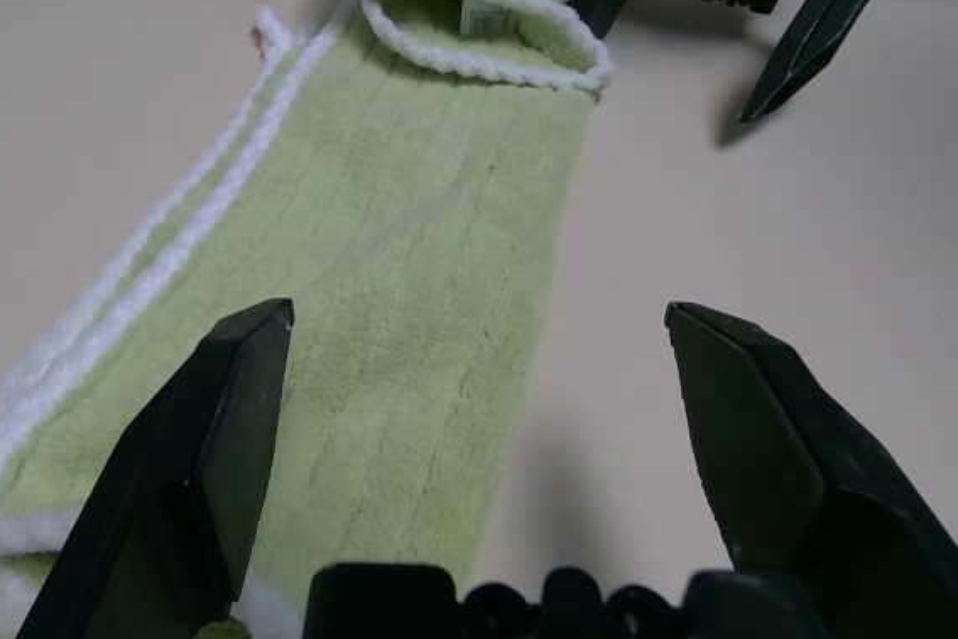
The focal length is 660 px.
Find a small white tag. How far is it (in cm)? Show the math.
Pixel: (482, 21)
Opposite edges: (460, 18), (512, 18)
Apparent size = 512 - 460 = 52 px
Physical size ~ 2.1 cm
Distance = focal length * physical size / apparent size = 660 * 2.1 / 52 = 26.7 cm
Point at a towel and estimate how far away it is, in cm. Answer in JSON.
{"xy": [386, 183], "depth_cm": 21.3}
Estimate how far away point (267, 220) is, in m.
0.205
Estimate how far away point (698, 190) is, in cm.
22.3
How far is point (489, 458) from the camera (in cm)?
15.8
